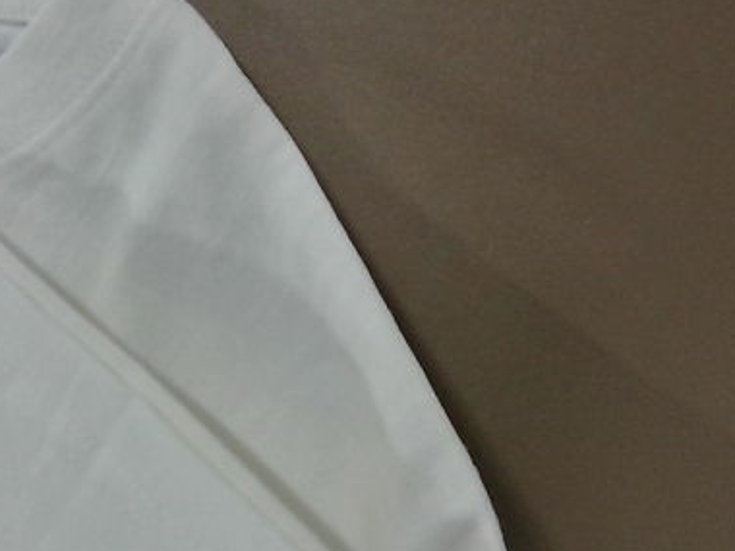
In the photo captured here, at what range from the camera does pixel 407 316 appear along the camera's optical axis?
200 millimetres

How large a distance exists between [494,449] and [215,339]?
66 millimetres

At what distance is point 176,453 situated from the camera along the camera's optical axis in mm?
195

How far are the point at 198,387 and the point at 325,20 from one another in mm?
88

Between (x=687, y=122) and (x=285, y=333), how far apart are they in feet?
0.320

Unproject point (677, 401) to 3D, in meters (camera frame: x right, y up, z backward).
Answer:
(0.066, -0.026, -0.191)

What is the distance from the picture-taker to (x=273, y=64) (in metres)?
0.203

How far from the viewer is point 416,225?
0.653 feet

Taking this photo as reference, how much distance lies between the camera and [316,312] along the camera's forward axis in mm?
195

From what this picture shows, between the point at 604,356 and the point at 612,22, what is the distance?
0.072 m

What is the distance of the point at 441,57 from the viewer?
0.650 feet

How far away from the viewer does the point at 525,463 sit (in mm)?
196

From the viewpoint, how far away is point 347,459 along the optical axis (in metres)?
0.184

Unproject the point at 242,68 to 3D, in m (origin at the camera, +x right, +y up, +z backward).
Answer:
(-0.029, 0.048, -0.204)

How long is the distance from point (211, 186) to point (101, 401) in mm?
54

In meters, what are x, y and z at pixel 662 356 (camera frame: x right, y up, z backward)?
(0.062, -0.017, -0.192)

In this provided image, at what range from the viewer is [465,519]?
0.548ft

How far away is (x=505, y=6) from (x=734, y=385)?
95 mm
